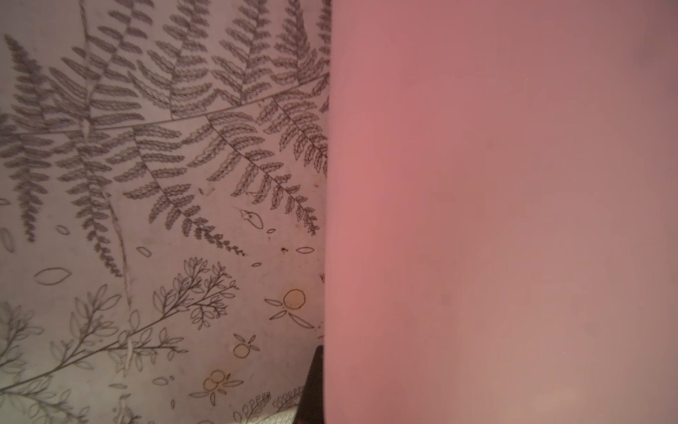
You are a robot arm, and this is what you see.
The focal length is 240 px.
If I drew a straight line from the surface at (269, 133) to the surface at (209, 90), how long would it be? approximately 25 mm
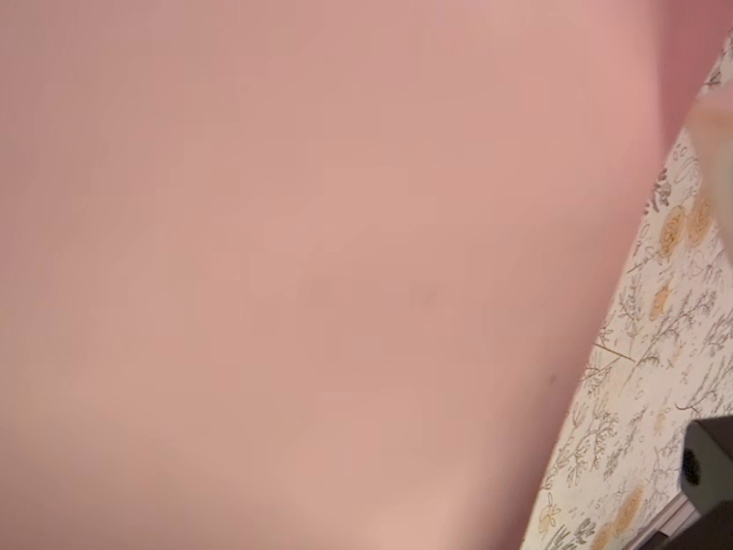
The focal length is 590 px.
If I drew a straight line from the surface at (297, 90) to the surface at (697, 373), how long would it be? approximately 464 mm
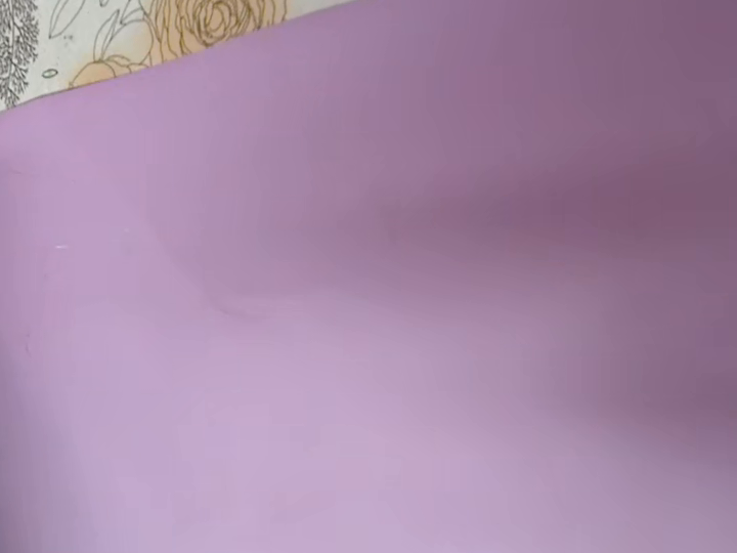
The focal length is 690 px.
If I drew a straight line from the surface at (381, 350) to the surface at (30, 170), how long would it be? approximately 118 mm
